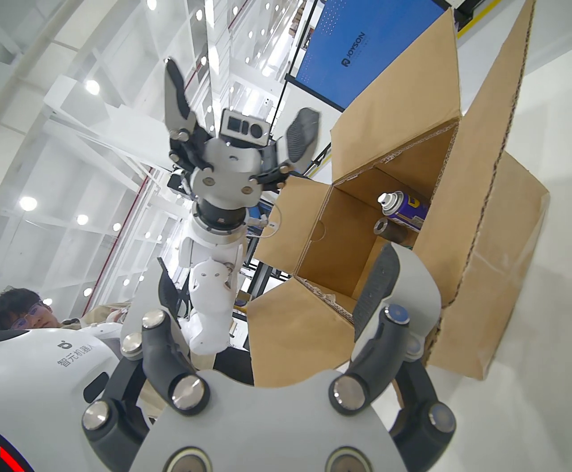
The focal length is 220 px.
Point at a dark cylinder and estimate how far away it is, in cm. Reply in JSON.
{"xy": [387, 231], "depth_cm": 42.2}
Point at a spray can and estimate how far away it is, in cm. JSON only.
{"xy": [398, 204], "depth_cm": 34.0}
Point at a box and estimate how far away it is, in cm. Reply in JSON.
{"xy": [492, 214], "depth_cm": 21.4}
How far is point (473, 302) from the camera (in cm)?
20.9
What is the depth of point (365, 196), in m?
0.482
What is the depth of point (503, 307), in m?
0.222
